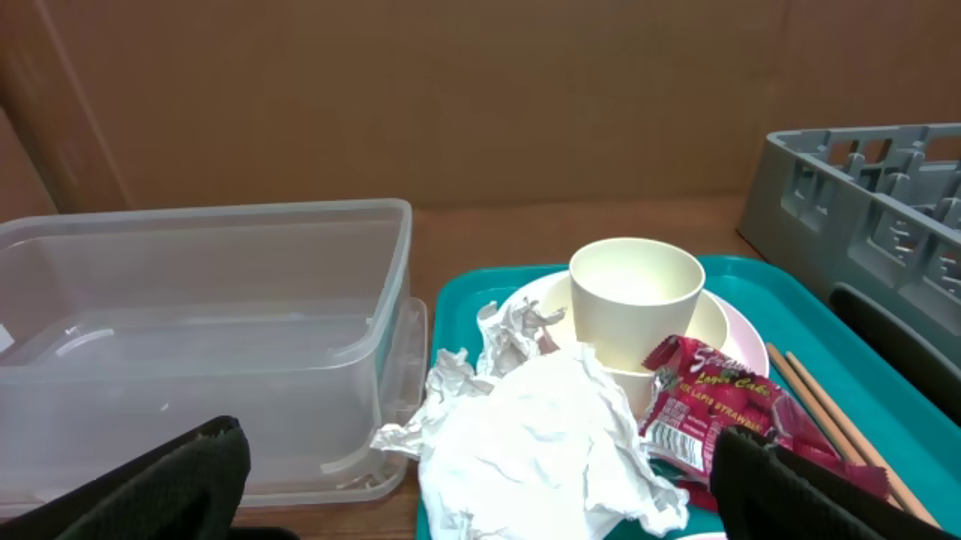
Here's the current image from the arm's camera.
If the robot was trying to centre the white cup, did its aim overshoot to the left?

yes

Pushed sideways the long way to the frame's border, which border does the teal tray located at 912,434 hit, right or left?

left

